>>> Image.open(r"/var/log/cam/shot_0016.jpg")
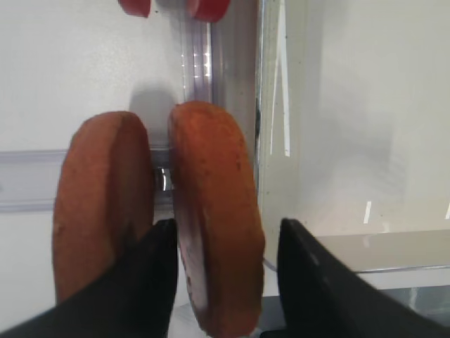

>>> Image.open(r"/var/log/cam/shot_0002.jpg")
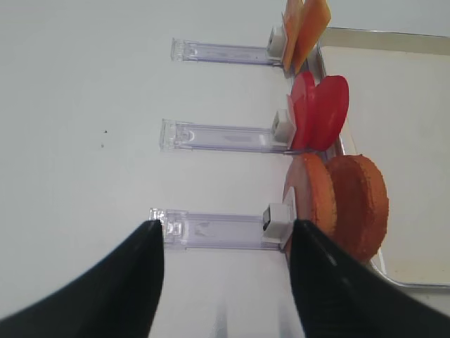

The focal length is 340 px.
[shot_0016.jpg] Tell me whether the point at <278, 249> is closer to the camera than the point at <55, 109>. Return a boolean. true
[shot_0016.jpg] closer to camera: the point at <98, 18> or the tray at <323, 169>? the point at <98, 18>
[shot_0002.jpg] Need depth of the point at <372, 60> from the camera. 494 mm
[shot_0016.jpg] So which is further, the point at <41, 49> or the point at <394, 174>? the point at <394, 174>
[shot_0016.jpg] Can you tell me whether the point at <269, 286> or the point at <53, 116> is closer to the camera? the point at <53, 116>
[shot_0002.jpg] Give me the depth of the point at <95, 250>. 311 mm
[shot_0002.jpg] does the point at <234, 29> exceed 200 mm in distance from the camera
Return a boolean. true
